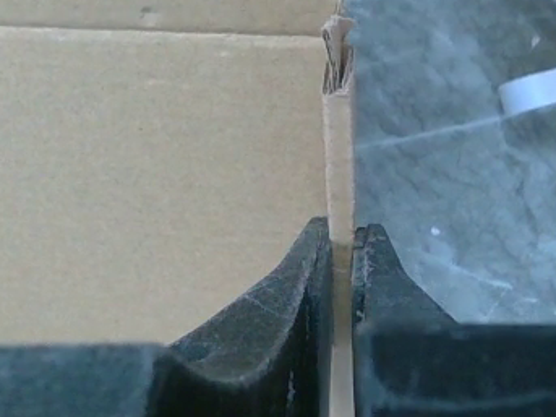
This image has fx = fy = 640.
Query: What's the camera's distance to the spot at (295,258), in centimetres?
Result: 12.4cm
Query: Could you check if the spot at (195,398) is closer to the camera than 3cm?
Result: No
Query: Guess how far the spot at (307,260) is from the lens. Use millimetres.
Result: 121mm
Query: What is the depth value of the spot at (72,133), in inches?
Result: 7.0in
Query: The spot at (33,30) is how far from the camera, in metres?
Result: 0.169m
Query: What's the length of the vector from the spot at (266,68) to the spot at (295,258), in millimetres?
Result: 52mm
